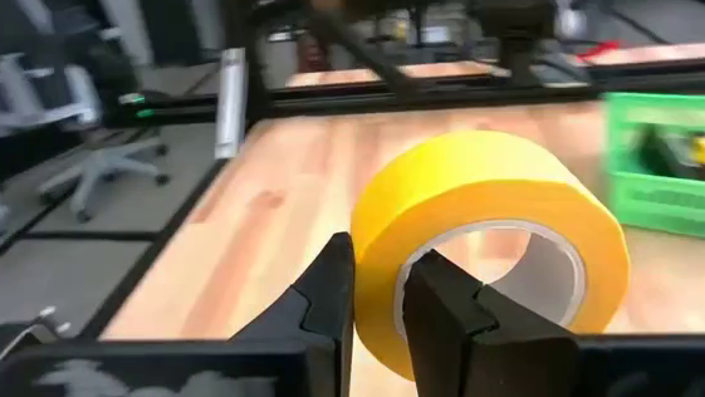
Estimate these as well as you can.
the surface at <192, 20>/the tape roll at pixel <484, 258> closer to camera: the tape roll at pixel <484, 258>
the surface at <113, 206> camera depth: 82 inches
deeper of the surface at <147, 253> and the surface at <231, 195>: the surface at <231, 195>
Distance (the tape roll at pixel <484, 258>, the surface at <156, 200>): 82 inches
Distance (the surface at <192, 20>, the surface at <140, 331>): 139 inches
